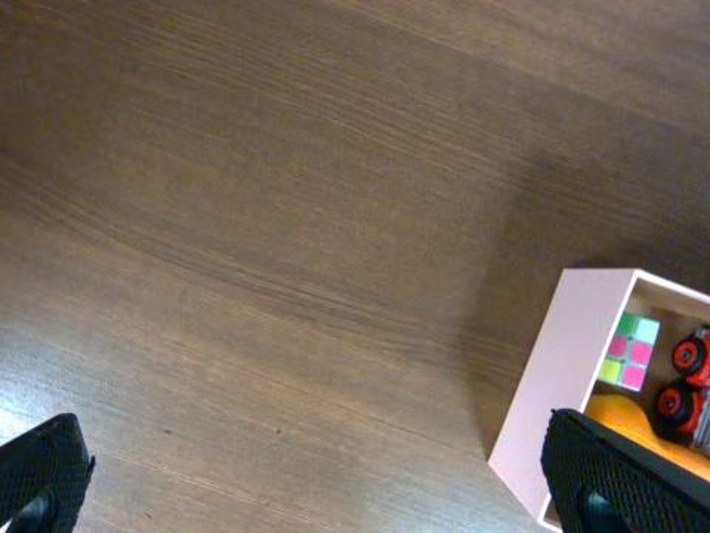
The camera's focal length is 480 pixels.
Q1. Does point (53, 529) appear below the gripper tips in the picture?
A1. Yes.

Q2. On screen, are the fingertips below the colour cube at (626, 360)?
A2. Yes.

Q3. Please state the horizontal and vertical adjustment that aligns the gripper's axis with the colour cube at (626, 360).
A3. It's 23.4 cm to the right and 15.3 cm down in the gripper's frame.

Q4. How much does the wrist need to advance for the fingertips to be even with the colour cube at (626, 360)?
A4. 22.8 cm forward.

